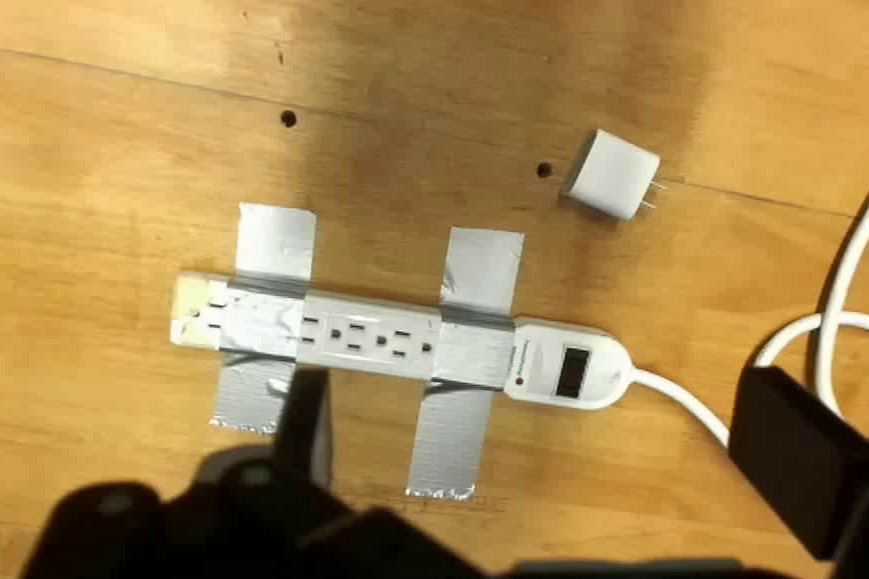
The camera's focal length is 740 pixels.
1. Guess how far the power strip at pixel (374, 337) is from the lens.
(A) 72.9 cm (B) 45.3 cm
B
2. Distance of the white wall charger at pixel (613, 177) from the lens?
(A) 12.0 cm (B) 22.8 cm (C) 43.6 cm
C
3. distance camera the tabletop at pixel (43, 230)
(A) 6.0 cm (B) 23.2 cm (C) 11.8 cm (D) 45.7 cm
D
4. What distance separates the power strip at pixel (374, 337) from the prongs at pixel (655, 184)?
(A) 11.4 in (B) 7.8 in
B
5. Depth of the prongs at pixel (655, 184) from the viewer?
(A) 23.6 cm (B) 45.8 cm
B
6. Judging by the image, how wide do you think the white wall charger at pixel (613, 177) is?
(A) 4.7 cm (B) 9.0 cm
A
